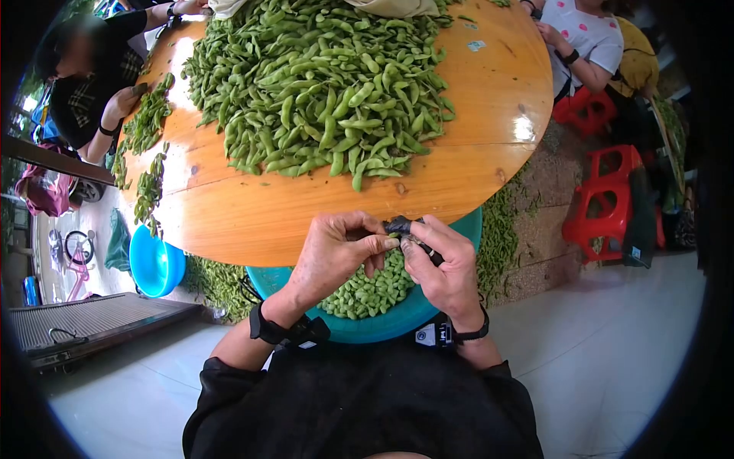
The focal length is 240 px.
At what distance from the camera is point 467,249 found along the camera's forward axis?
0.21 meters

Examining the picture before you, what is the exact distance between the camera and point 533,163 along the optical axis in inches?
42.19

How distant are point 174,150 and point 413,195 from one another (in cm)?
41.8

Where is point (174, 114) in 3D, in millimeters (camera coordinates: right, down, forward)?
(-363, -205, 334)

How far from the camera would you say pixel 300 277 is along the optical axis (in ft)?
0.74

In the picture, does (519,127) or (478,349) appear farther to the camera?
(519,127)

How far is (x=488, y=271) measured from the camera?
1.01 meters

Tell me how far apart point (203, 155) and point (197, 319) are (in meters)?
1.11

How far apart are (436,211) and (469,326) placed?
155 millimetres

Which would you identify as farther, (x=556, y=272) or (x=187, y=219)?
(x=556, y=272)

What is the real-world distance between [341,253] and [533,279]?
4.487 feet

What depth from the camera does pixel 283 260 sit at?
311 mm

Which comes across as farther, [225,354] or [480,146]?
[480,146]

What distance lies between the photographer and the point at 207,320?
1.00 metres

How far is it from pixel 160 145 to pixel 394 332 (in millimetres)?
536

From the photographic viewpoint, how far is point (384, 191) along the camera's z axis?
302 mm

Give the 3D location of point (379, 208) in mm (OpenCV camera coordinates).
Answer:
(32, -10, 303)

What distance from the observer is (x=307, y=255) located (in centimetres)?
23.3

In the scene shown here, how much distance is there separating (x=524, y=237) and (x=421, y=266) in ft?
3.92

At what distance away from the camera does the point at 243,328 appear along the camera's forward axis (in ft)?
0.85

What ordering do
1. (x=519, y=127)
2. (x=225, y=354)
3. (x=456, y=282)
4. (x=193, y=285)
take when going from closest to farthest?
(x=456, y=282) < (x=225, y=354) < (x=519, y=127) < (x=193, y=285)

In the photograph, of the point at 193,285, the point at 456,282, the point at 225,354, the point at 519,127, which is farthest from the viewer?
the point at 193,285

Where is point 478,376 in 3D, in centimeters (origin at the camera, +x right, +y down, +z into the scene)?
(16.4, 21.2, 22.4)
